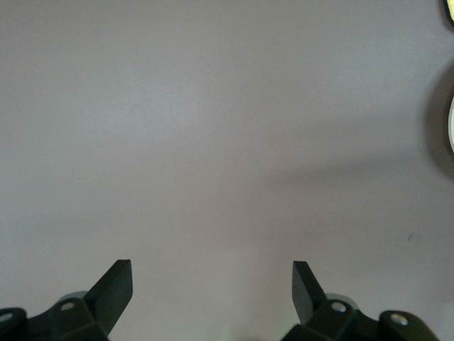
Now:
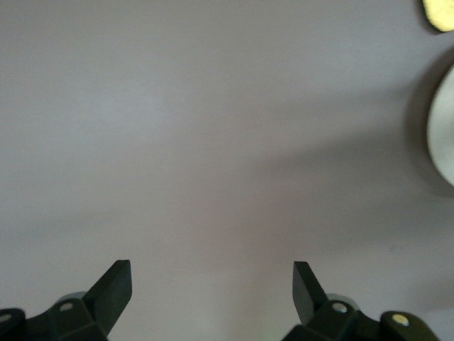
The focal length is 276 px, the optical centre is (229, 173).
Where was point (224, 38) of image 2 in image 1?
[261, 32]
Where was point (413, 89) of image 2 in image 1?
[435, 84]
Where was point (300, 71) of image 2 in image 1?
[328, 64]
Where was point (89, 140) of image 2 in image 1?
[136, 119]
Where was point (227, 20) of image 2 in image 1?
[264, 17]
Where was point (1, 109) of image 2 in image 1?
[66, 89]
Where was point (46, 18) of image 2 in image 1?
[110, 12]
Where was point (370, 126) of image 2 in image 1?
[392, 118]
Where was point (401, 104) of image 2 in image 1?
[423, 98]
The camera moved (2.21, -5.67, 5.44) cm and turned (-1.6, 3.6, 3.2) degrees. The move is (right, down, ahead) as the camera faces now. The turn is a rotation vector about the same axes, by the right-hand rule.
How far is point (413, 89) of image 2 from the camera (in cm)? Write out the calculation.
In image 1: (435, 84)
Lens distortion: small
Corrected for the turn = (435, 84) rotated by (1.6, -3.6, -3.2) degrees = (406, 69)
Shift in y = 69 - 89 = -20 px
Pixels from centre = 69 - 173 = -104 px
Depth = (focal length * move down - pixels from centre * move ahead) / shift = (276 * (-5.67) - (-104) * 5.44) / (-20) = (-1564.92 - (-565.76)) / (-20) = -999.16 / (-20) = 50.0 cm
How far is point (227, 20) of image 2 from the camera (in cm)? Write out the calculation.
In image 1: (264, 17)
Lens distortion: small
Corrected for the turn = (264, 17) rotated by (1.6, -3.6, -3.2) degrees = (238, 6)
Shift in y = 6 - 20 = -14 px
Pixels from centre = 6 - 173 = -167 px
Depth = (focal length * move down - pixels from centre * move ahead) / shift = (276 * (-5.67) - (-167) * 5.44) / (-14) = (-1564.92 - (-908.48)) / (-14) = -656.44 / (-14) = 46.9 cm
